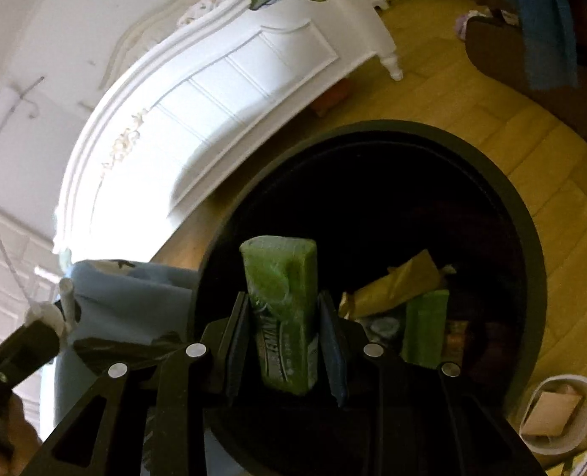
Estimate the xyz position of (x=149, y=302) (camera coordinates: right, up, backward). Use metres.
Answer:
(-0.161, -0.073, -0.257)

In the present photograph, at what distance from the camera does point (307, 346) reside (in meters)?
0.103

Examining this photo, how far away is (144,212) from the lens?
3.129 feet

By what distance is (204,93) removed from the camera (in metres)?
0.714

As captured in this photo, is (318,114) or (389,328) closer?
(389,328)

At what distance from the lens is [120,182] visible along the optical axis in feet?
2.665

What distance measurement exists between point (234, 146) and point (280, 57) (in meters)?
0.364

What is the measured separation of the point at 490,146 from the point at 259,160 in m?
0.919

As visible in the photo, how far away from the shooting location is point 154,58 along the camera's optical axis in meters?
0.550

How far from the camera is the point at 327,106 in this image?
976 mm

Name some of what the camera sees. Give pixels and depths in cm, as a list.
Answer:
- green gum pack [283, 312]: 10.2 cm

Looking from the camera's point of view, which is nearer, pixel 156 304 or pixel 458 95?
pixel 156 304

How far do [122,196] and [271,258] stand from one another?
3.334 feet

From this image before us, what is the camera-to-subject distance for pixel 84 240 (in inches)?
35.64

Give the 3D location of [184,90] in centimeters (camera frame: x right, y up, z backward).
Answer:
(-33.8, 47.2, -68.1)

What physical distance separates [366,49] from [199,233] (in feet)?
3.531

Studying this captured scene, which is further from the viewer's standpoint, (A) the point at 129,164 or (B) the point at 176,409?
(A) the point at 129,164

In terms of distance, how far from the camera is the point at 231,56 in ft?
2.140
